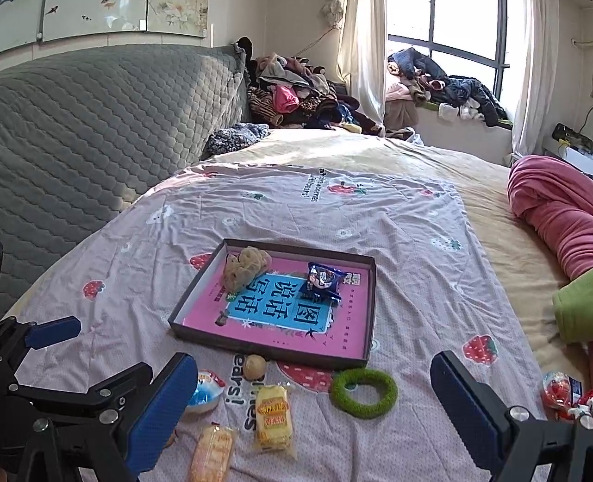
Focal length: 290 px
1. How much further from the lens than the surface at <290, 391> is the surface at <175, 118>?
about 74.2 cm
2. How far does the surface at <121, 308> lie from the point of view of this shot?
about 44.4 cm
3. So how far is the surface at <388, 161> from the surface at <175, 118>?
about 93.6 cm
4. Tell me if the surface at <388, 161> is beyond 200 cm from the camera. Return a boolean.
false
5. Depth estimate for the surface at <451, 131>, please.
about 237.2 cm
6. Is the surface at <80, 267> farther from the camera than the surface at <219, 475>? Return a boolean.
true
